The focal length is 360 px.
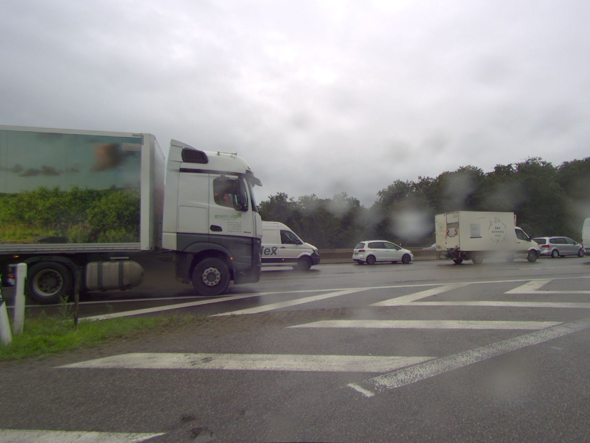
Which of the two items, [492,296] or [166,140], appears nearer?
[492,296]

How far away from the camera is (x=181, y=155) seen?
9.46m

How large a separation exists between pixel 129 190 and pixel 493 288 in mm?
9498

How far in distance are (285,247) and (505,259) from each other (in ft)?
47.6

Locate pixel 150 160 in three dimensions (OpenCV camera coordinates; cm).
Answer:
(-364, -146, 924)

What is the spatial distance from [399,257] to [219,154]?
18.2m

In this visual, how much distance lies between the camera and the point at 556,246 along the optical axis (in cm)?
2926

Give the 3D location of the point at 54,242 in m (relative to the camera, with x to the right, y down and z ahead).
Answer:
(-5.61, 0.47, 8.62)

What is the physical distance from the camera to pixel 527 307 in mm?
6795

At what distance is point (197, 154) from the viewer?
9.56m

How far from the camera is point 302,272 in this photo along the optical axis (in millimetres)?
19285

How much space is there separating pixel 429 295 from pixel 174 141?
7312mm

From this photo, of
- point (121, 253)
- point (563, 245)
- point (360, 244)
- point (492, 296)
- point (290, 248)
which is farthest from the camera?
point (563, 245)

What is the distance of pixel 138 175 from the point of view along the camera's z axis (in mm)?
9144

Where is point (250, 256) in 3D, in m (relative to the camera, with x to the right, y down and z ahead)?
(-1.20, 0.91, 9.76)

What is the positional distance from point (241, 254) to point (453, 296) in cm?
531

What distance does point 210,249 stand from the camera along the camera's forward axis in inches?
395

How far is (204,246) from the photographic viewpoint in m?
9.90

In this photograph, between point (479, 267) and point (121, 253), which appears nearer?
point (121, 253)

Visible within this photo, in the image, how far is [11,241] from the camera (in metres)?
8.42

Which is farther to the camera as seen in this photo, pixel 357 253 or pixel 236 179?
pixel 357 253

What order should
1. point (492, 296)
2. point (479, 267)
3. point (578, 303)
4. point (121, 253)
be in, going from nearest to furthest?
point (578, 303)
point (492, 296)
point (121, 253)
point (479, 267)

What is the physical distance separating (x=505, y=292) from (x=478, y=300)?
4.54 ft
